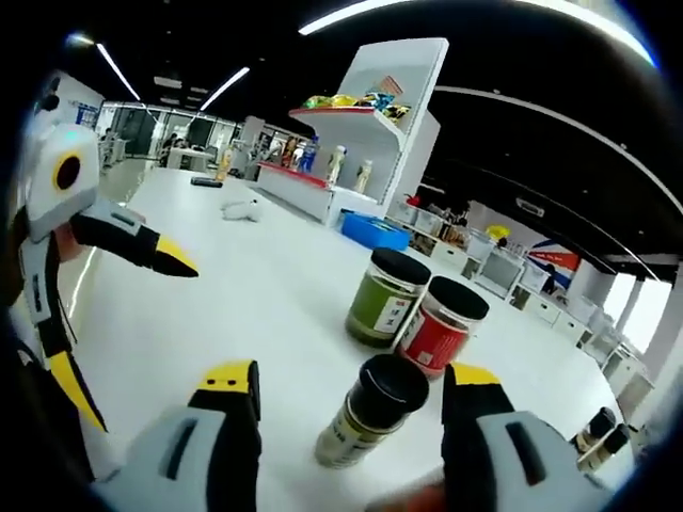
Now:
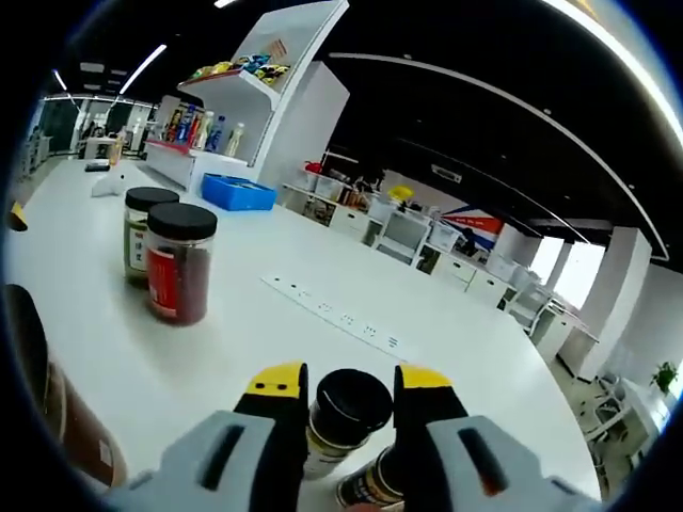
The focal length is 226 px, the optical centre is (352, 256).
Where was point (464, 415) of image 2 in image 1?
on the gripper
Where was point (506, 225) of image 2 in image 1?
[583, 261]
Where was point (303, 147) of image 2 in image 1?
[401, 179]
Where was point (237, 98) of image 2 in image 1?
[359, 133]
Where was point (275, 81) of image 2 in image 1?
[400, 121]
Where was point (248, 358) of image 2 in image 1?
hidden
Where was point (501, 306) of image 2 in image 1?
[578, 346]
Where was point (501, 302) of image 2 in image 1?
[578, 343]
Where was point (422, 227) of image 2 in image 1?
[516, 268]
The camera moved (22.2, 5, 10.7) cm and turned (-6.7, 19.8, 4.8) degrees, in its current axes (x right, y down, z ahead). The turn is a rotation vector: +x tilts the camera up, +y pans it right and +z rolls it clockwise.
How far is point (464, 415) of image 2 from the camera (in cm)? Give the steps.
Same point in image 1: it moves with the camera, so can't triangulate
Depth: about 5.5 cm
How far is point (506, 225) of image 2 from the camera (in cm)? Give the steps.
Same point in image 1: (583, 261)
Lens distortion: too large to triangulate
Depth: about 509.4 cm
